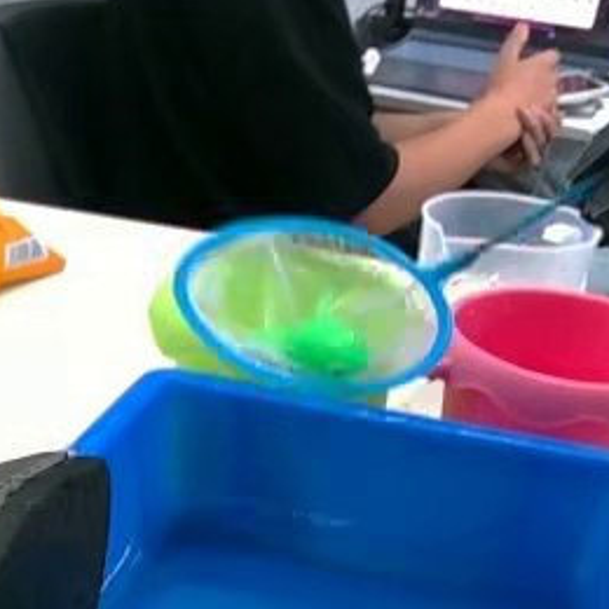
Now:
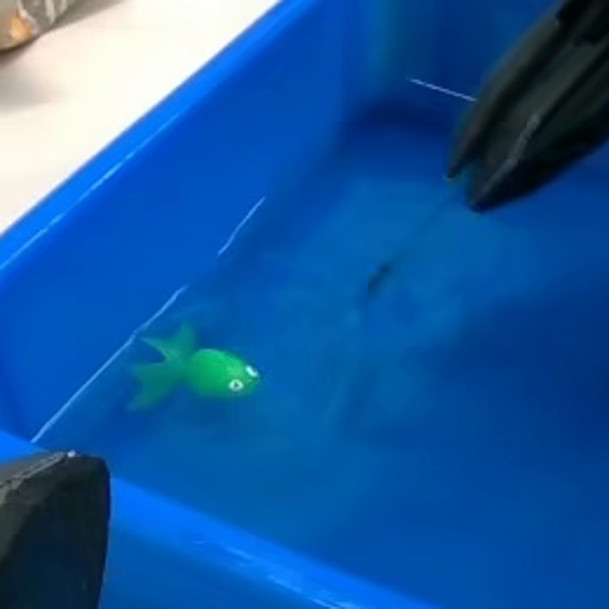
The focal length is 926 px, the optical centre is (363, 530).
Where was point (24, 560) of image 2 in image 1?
on the gripper
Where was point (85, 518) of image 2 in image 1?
on the gripper
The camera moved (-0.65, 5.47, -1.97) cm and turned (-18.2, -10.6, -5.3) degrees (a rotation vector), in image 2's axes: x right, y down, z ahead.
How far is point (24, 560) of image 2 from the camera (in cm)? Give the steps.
In image 1: it moves with the camera, so can't triangulate
Estimated depth: about 7.1 cm
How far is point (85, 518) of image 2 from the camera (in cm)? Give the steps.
In image 1: it moves with the camera, so can't triangulate
Estimated depth: about 8.9 cm
